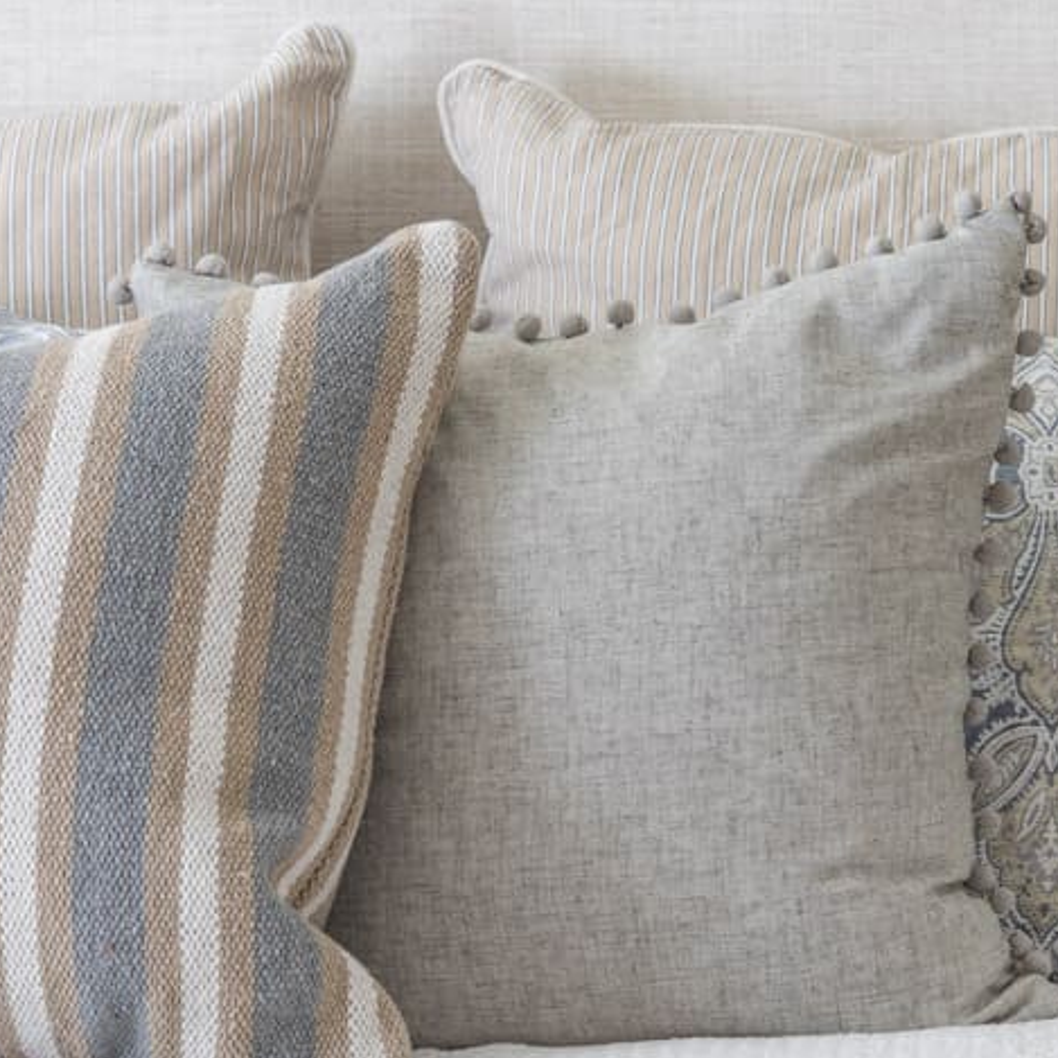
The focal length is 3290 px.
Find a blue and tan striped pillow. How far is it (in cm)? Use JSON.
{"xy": [844, 197], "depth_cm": 248.9}
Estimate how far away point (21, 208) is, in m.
2.50
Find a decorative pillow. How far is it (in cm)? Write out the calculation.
Location: (698, 673)
Edge pixels: (569, 1038), (847, 267)
Size in pixels = sqrt((847 - 569)^2 + (1038 - 267)^2) = 820 px
True size ≈ 51.6 cm
Depth = focal length * true size / size in pixels = 3290 * 51.6 / 820 = 207.0 cm
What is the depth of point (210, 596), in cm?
200.0
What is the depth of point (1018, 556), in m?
2.22
